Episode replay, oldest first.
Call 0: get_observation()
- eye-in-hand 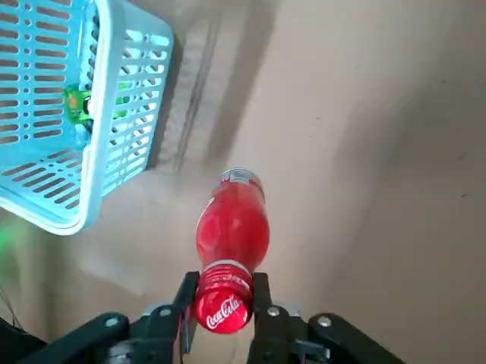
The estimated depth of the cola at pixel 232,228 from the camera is 17.2 centimeters.
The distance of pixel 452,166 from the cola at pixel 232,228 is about 36.0 centimeters.
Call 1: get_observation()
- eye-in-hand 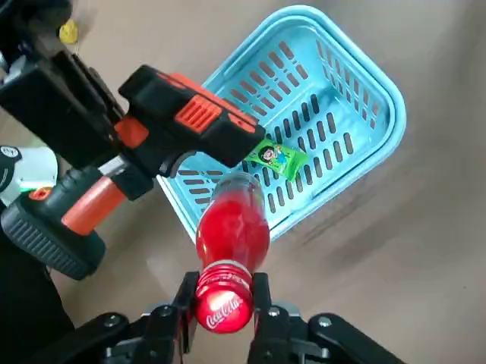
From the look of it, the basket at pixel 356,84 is 37.4 centimeters from the camera.
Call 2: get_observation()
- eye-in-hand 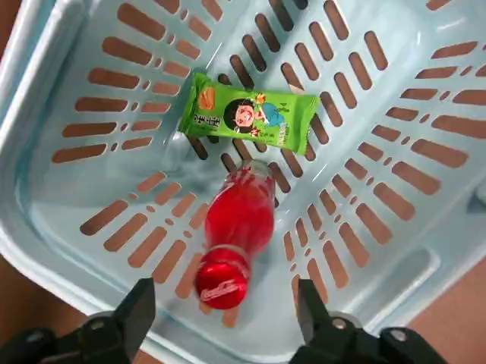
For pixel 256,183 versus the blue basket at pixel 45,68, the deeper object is pixel 256,183.
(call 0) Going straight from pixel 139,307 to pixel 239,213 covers 59.3 centimeters.
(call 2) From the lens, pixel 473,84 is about 18.2 centimeters away.
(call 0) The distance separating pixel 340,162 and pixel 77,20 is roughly 45.9 centimeters.
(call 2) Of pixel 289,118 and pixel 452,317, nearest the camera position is pixel 289,118.
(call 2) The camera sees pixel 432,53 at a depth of 25.3 centimeters.
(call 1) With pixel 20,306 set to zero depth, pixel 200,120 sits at -56.7 centimeters.
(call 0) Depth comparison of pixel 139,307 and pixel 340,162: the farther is pixel 139,307.
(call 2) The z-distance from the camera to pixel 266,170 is 29.0 centimeters.
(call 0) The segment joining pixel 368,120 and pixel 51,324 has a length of 91.9 centimeters.
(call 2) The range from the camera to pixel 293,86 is 29.0 centimeters.
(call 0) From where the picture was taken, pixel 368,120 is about 39.8 centimeters away.
